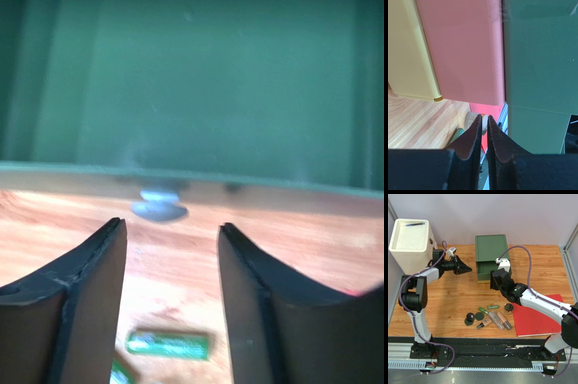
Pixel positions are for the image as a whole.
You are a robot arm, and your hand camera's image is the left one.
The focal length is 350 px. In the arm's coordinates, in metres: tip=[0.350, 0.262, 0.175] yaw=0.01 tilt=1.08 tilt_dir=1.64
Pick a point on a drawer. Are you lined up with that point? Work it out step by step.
Drawer: pixel (190, 80)
Spot straight below the gripper: (196, 245)
Offset right in the picture ≈ 0.009 m
Offset up in the picture ≈ 0.074 m
Picture right, in the arm's axes = (cos(yaw), sin(yaw)) = (cos(0.01), sin(0.01)) = (1.000, 0.010)
Picture up, in the arm's axes = (-sin(yaw), cos(yaw)) = (-0.010, 1.000)
Move = offset right × picture right + offset up × picture up = 0.009 × (1.000, 0.010) + 0.074 × (-0.010, 1.000) = (0.008, 0.074) m
New position = tip + move = (0.350, 0.262) + (0.008, 0.074) = (0.358, 0.336) m
Length of the move = √(0.008² + 0.074²) = 0.074 m
Lined up (within 0.02 m)? 0.074 ≥ 0.02, so no
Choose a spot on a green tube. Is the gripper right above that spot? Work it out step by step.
Green tube: pixel (168, 344)
Spot straight below the gripper: (196, 245)
Offset right in the picture ≈ -0.023 m
Offset up in the picture ≈ -0.080 m
Picture right, in the arm's axes = (cos(yaw), sin(yaw)) = (cos(0.01), sin(0.01)) = (1.000, 0.010)
Picture up, in the arm's axes = (-sin(yaw), cos(yaw)) = (-0.010, 1.000)
Move = offset right × picture right + offset up × picture up = -0.023 × (1.000, 0.010) + (-0.080) × (-0.010, 1.000) = (-0.022, -0.080) m
New position = tip + move = (0.350, 0.262) + (-0.022, -0.080) = (0.328, 0.182) m
Length of the move = √((-0.022)² + (-0.080)²) = 0.083 m
Lined up (within 0.02 m)? 0.083 ≥ 0.02, so no
